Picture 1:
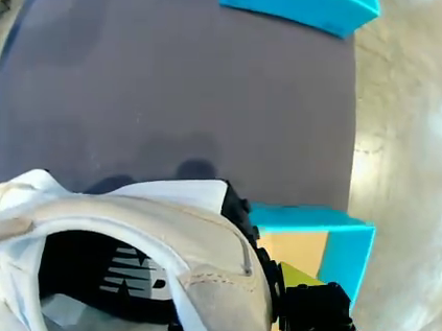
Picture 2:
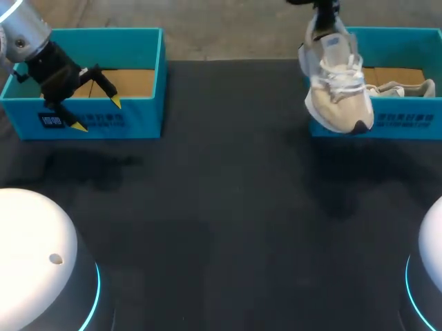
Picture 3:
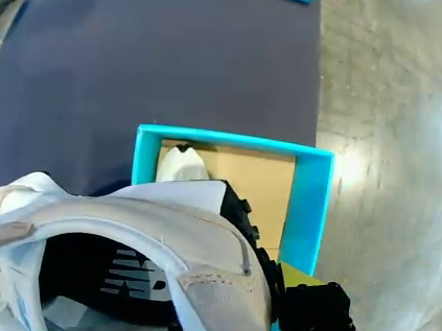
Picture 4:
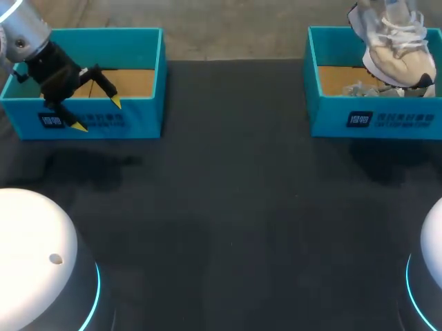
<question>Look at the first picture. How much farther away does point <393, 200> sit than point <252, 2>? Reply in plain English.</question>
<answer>I'd say 101 cm.</answer>
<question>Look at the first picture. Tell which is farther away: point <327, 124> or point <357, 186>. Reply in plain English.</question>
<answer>Point <357, 186> is farther.</answer>
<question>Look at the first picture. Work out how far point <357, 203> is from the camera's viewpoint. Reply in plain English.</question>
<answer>I'd estimate 132 cm.</answer>
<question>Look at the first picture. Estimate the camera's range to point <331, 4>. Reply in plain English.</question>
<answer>Around 30 cm.</answer>
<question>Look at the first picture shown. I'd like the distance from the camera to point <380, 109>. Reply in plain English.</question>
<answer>Depth: 128 cm.</answer>
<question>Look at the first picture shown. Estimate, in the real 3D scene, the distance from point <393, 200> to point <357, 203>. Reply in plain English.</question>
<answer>That's roughly 43 cm.</answer>
